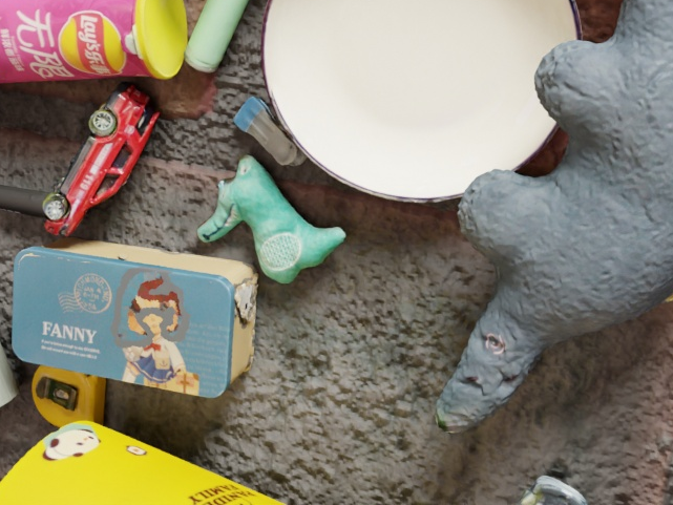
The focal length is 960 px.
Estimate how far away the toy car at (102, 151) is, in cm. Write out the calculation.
Opposite edges: (137, 87), (63, 236)
Physical size ≈ 11.8 cm
Size in pixels = √((137 - 63)² + (236 - 87)²) = 166 px
Distance = focal length × physical size / size in pixels = 960 × 11.8 / 166 = 68.2 cm
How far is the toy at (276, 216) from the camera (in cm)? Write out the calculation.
Opposite edges: (219, 182), (320, 263)
Physical size ≈ 9.0 cm
Size in pixels = √((320 - 219)² + (263 - 182)²) = 129 px
Distance = focal length × physical size / size in pixels = 960 × 9.0 / 129 = 67.0 cm
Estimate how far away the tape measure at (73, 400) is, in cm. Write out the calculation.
Opposite edges: (31, 394), (105, 394)
Physical size ≈ 5.6 cm
Size in pixels = 105 - 31 = 74 px
Distance = focal length × physical size / size in pixels = 960 × 5.6 / 74 = 72.6 cm
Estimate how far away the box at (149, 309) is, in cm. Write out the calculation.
Opposite edges: (12, 298), (254, 332)
Physical size ≈ 17.4 cm
Size in pixels = √((254 - 12)² + (332 - 298)²) = 244 px
Distance = focal length × physical size / size in pixels = 960 × 17.4 / 244 = 68.5 cm
